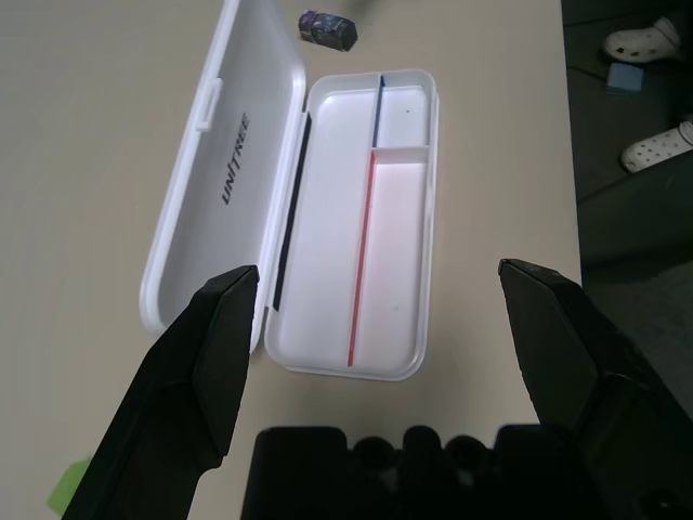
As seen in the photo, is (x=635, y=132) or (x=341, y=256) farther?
(x=635, y=132)

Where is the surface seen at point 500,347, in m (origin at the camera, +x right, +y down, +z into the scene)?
(0.078, 0.045, 0.217)

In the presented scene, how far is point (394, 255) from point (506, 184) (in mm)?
78

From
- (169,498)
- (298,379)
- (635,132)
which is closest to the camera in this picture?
(169,498)

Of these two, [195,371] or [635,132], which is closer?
[195,371]

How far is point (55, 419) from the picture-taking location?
254 millimetres

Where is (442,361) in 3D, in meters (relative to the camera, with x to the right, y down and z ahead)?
(0.049, 0.053, 0.221)

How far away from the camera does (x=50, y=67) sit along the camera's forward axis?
374 mm

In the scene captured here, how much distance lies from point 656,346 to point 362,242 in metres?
0.832

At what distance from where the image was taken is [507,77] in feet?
0.903

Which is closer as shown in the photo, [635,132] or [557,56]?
[557,56]

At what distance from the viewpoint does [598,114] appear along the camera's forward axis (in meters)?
1.046

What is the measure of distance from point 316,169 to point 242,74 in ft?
0.246

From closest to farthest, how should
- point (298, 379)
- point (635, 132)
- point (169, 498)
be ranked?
1. point (169, 498)
2. point (298, 379)
3. point (635, 132)

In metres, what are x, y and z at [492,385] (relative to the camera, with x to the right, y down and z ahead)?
(0.072, 0.063, 0.211)

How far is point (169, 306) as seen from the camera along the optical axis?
16.5 centimetres

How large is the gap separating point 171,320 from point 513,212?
0.187 metres

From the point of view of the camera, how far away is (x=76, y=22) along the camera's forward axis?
15.34 inches

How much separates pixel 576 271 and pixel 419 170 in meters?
0.105

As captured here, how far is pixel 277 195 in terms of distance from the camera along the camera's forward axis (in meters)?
0.257

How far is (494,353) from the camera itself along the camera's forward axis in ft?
0.709

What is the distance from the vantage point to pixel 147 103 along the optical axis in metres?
0.333

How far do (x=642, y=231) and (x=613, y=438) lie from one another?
36.8cm
